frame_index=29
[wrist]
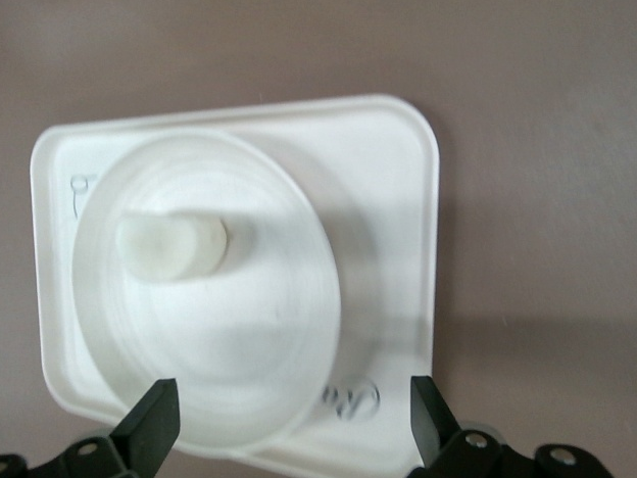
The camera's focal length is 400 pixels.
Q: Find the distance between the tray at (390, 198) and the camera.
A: roughly 8.3 inches
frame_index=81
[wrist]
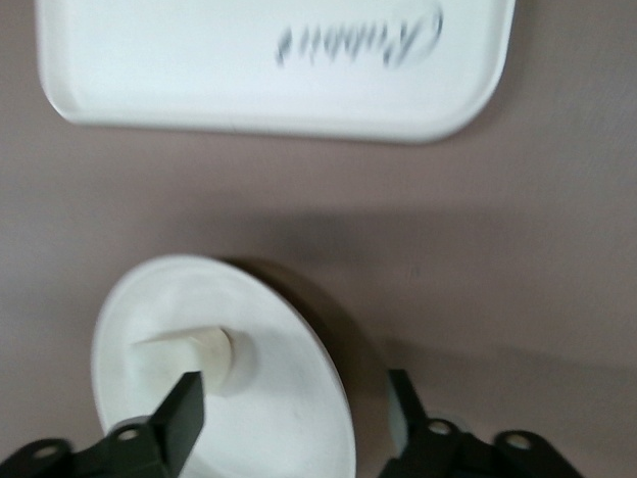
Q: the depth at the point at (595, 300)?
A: roughly 6.7 inches
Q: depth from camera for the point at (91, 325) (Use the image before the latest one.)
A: roughly 12.1 inches
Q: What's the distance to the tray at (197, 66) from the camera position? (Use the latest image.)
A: roughly 9.2 inches
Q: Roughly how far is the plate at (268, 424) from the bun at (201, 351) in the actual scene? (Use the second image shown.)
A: roughly 2.6 inches
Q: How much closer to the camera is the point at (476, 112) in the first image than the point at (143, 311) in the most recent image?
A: 2.4 inches
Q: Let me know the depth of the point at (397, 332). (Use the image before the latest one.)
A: roughly 8.5 inches
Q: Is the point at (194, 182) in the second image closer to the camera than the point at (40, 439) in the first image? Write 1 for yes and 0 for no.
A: 1
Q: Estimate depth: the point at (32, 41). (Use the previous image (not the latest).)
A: roughly 12.3 inches
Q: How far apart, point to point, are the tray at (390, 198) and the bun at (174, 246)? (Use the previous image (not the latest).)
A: roughly 4.9 inches
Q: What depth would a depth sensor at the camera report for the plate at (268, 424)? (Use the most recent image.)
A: roughly 9.4 inches
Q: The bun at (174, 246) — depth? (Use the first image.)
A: roughly 8.8 inches
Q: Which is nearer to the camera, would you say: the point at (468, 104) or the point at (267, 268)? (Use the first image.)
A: the point at (468, 104)
